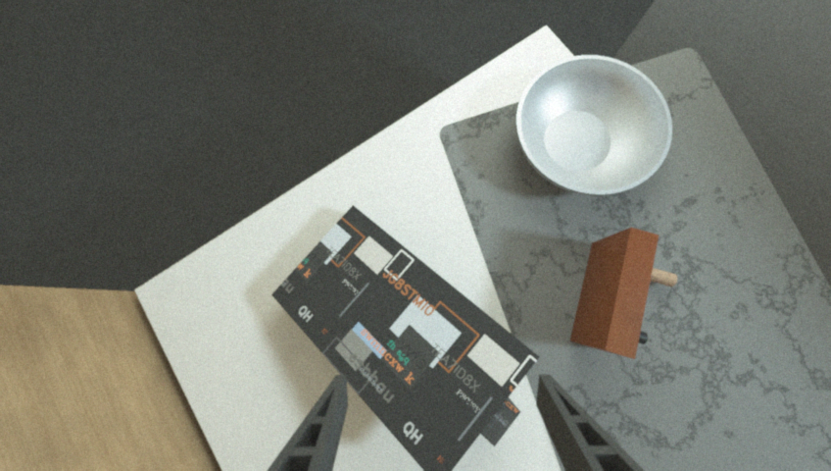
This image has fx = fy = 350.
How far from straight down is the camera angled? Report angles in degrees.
12
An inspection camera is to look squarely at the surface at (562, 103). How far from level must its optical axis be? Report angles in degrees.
58
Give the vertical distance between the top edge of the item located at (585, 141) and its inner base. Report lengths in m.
0.05
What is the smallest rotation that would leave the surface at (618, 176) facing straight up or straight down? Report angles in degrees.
42
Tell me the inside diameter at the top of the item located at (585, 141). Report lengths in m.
0.17
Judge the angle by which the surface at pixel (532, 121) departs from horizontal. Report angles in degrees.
38
